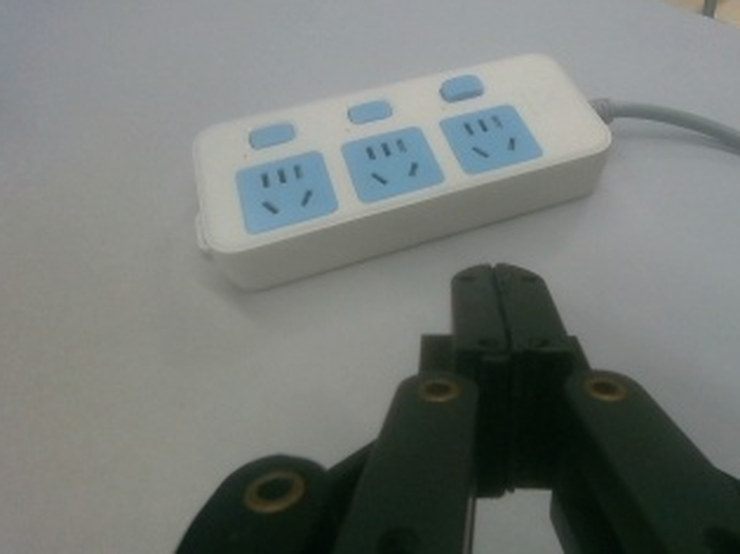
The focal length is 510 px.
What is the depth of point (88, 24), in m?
0.304
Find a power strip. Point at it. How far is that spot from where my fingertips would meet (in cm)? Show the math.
Where the fingertips would meet: pixel (488, 301), depth ≈ 11.2 cm
Power strip: pixel (398, 167), depth ≈ 20.2 cm
Forward = object depth − fingertip depth = 20.2 − 11.2 = 9.0 cm
Right of the fingertips ≈ -2.8 cm
Down from the fingertips ≈ -4.8 cm
Distance = √(forward² + right² + down²) = √(9.0² + (-2.8)² + (-4.8)²) = 10.6 cm
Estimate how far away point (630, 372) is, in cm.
18.8
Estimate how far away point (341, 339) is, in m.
0.194
